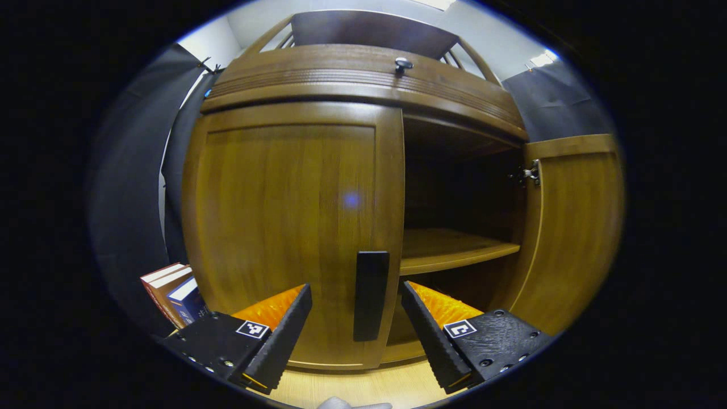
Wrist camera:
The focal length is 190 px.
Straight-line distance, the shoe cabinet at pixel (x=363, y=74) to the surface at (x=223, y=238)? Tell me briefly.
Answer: Estimated: 29.3 centimeters.
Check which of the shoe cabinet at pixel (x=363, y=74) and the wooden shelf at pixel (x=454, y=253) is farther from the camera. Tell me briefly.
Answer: The wooden shelf sits farther back.
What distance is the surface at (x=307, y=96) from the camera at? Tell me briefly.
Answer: I'd estimate 16.9 centimeters.
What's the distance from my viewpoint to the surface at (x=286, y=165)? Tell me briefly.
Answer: 17.5 centimeters, roughly.
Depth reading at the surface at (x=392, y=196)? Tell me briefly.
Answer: Maybe 19.5 centimeters.
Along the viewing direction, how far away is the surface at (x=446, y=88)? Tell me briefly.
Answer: 19.4 centimeters from the camera.
